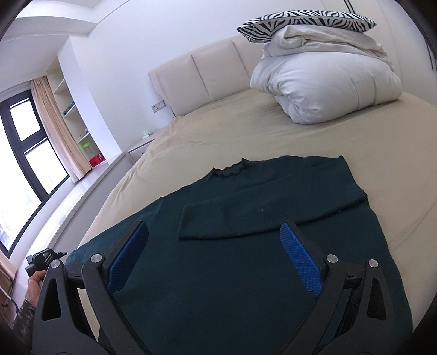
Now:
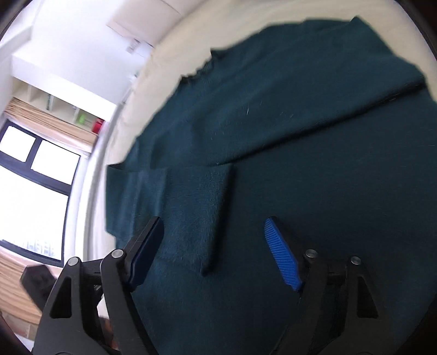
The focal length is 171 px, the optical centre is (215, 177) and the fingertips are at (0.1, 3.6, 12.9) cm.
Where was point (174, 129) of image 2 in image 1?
[207, 206]
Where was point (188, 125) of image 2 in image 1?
[218, 207]
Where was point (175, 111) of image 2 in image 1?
[205, 193]
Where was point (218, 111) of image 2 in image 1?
[243, 205]
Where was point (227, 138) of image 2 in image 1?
[247, 222]
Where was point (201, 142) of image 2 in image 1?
[230, 220]
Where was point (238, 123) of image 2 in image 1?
[255, 215]
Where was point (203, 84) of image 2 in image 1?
[231, 182]
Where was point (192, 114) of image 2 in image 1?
[222, 201]
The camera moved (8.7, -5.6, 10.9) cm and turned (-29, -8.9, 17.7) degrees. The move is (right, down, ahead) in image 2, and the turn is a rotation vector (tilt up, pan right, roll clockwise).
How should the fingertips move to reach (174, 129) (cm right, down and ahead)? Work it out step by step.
In image 1: (207, 206)
Lens distortion: small
Without the rotation = (207, 206) rotated by (29, 8.9, -17.7) degrees = (230, 115)
Parallax in x = 230 - 174 = 56 px
Pixels from centre = 230 - 215 = 15 px
Depth = (focal length · move right - pixels from centre · move ahead) / parallax = (171 · 8.7 - 15 · 10.9) / 56 = (1487.7 - 163.5) / 56 = 1324.2 / 56 = 23.6 cm
Right of the camera ≈ -5.9 cm
Down from the camera ≈ -7.1 cm
From the fingertips = (right, down, depth) - fingertips = (-5.9, -7.1, 23.6) - (0.1, 3.6, 12.9) = (-6.0, -10.7, 10.7) cm
Between the fingers? no
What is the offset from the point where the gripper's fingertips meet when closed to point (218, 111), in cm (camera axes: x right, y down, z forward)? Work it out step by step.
In image 1: (243, 205)
Lens distortion: small
Without the rotation = (243, 205) rotated by (29, 8.9, -17.7) degrees = (268, 100)
Parallax in x = 268 - 218 = 50 px
Pixels from centre = 268 - 215 = 53 px
Depth = (focal length · move right - pixels from centre · move ahead) / parallax = (171 · 8.7 - 53 · 10.9) / 50 = (1487.7 - 577.7) / 50 = 910 / 50 = 18.2 cm
Right of the camera ≈ 0.4 cm
Down from the camera ≈ -7.5 cm
From the fingertips = (right, down, depth) - fingertips = (0.4, -7.5, 18.2) - (0.1, 3.6, 12.9) = (0.3, -11.1, 5.3) cm
Between the fingers? no
